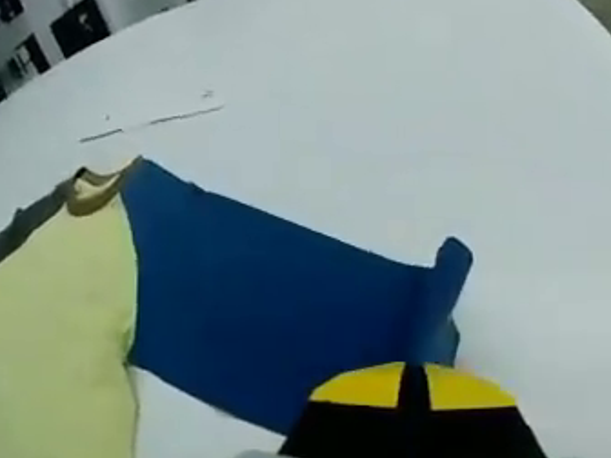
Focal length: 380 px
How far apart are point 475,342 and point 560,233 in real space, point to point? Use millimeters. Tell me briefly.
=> The estimated distance from point 560,233 to point 475,342 is 90 millimeters.
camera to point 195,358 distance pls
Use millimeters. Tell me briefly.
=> Point 195,358 has a depth from the camera of 229 millimeters.
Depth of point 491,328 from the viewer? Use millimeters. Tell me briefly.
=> The distance from the camera to point 491,328 is 182 millimeters.
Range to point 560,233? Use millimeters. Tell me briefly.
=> Seen from the camera, point 560,233 lies at a depth of 197 millimeters.
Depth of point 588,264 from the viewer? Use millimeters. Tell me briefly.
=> Point 588,264 has a depth from the camera of 178 millimeters.
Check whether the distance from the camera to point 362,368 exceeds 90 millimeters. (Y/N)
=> Y
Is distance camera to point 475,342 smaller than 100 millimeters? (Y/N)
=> N
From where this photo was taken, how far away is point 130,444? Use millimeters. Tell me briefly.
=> In camera coordinates, point 130,444 has a depth of 205 millimeters.
